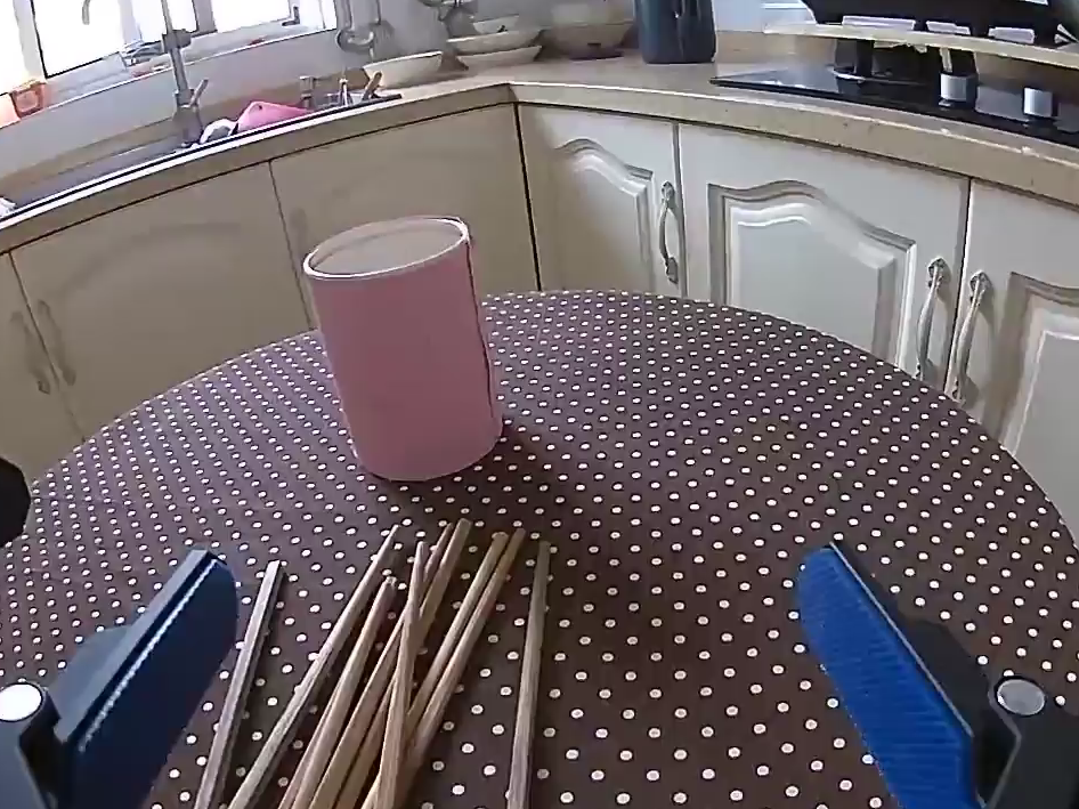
Subtracting the camera distance of the pink cup from that of the dark kettle, is the result negative or positive?
(1) negative (2) positive
-> (2) positive
Rejecting the object shown higher in the frame, which of the dark kettle or the pink cup would be chosen?
(1) the pink cup (2) the dark kettle
-> (1) the pink cup
In Hebrew reading order, which of the pink cup or the dark kettle would be read first?
(1) the pink cup (2) the dark kettle
-> (2) the dark kettle
Suppose the frame were flipped horizontally; would the dark kettle then be rightward of the pink cup?
(1) yes (2) no
-> (2) no
Treating the picture as a map oriented with south at the top, which is further south: the dark kettle or the pink cup?
(1) the dark kettle (2) the pink cup
-> (1) the dark kettle
Does `assert z(the pink cup) >= z(the dark kettle)` pass, with z the distance along the camera's optical axis?
(1) yes (2) no
-> (2) no
